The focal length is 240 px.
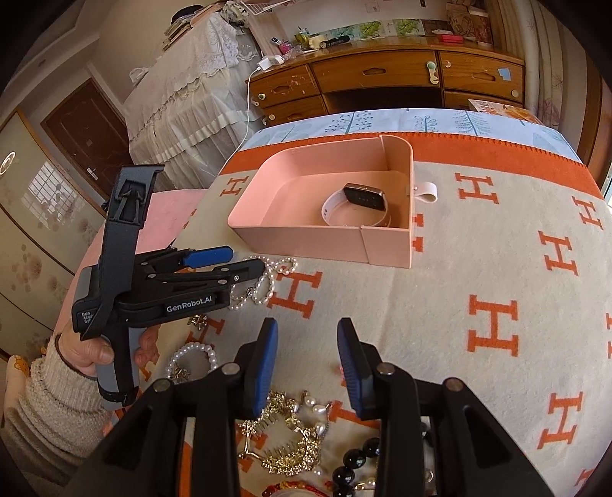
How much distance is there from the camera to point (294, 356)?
0.177 metres

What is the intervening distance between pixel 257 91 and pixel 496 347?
1190 mm

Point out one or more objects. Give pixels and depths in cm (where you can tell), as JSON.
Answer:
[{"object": "gold comb", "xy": [290, 450], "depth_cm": 13.4}, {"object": "small pearl bracelet", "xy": [191, 355]}]

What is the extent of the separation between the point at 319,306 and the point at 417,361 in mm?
91

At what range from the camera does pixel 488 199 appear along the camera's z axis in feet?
0.587

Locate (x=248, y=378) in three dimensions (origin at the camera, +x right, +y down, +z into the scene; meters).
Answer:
(-0.021, 0.041, 0.075)

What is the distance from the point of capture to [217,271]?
0.595 feet

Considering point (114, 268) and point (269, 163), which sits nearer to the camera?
point (114, 268)

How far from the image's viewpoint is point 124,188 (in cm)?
10.6

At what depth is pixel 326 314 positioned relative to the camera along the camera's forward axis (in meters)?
0.186

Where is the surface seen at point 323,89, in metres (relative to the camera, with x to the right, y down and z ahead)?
(0.067, -0.724, 0.777)

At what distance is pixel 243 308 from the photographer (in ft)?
0.724

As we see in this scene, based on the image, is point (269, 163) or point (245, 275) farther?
point (269, 163)

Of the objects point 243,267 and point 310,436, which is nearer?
point 310,436

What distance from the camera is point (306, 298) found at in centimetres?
20.1

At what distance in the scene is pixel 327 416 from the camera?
0.141m

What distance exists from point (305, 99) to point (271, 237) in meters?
0.939

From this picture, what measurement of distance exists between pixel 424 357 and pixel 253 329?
0.146 metres
